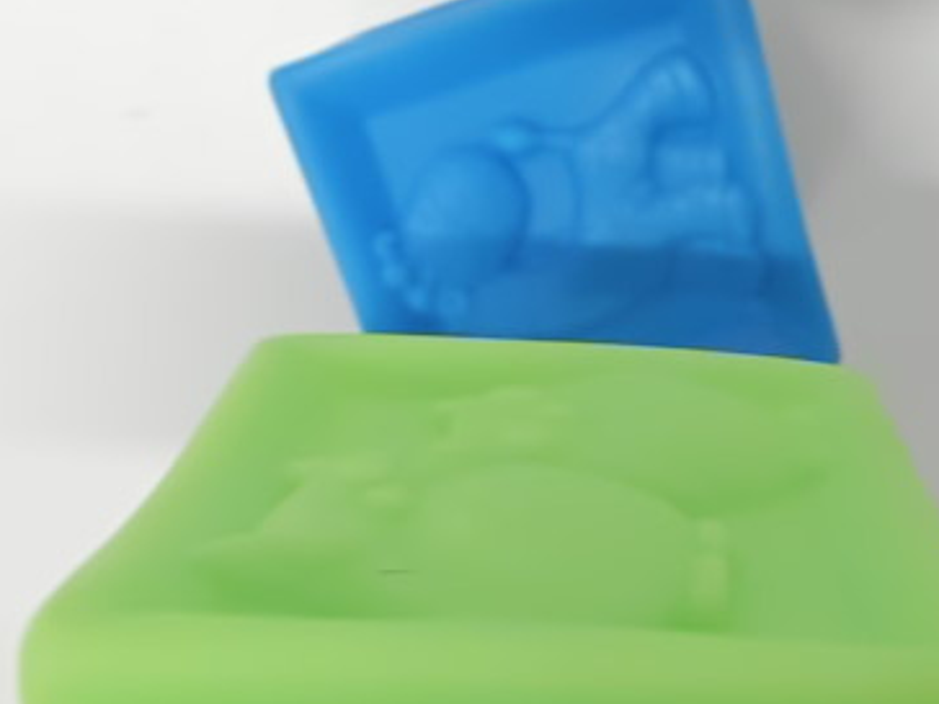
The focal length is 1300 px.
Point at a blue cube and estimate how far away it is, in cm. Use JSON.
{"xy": [543, 156], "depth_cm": 15.1}
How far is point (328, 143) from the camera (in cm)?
14.9
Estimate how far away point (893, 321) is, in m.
0.207
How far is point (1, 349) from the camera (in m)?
0.209
